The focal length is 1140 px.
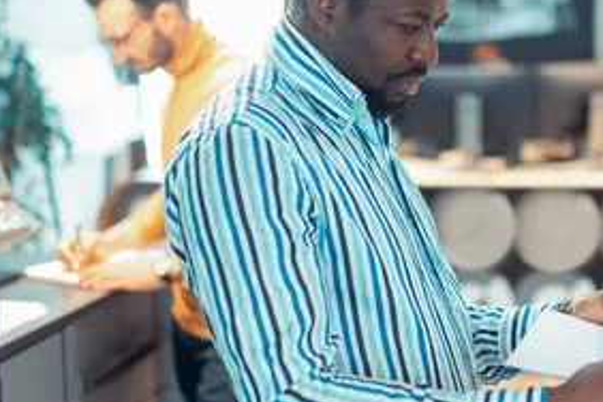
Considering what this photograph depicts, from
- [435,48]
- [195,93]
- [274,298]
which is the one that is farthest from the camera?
[195,93]

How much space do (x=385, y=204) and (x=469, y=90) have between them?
4.41 m

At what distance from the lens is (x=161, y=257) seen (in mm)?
2601

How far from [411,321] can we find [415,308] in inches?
0.8

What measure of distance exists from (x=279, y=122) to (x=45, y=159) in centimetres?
404

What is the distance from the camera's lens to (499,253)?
536 cm

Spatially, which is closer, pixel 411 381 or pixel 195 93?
pixel 411 381

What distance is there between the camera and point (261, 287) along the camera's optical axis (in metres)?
1.17

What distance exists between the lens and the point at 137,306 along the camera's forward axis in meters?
2.81

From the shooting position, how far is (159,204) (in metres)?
2.72

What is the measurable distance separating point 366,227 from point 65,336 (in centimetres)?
126

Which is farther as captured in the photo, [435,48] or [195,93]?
[195,93]

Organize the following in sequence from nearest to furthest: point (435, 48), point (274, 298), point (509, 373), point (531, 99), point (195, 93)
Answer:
point (274, 298)
point (435, 48)
point (509, 373)
point (195, 93)
point (531, 99)

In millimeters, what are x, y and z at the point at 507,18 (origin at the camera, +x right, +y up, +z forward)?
(1149, 1019, 6276)

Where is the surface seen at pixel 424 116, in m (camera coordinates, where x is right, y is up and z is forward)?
(0.63, 0.43, 5.80)

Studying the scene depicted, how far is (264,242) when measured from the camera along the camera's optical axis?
1.17 metres

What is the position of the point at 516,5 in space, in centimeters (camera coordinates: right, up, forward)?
(120, 109, 626)

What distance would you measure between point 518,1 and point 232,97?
5195mm

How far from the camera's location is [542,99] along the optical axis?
564 cm

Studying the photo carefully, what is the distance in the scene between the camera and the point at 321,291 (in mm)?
1190

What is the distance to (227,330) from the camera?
120 centimetres

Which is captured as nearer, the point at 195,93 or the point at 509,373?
the point at 509,373

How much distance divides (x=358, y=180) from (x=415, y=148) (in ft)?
14.6
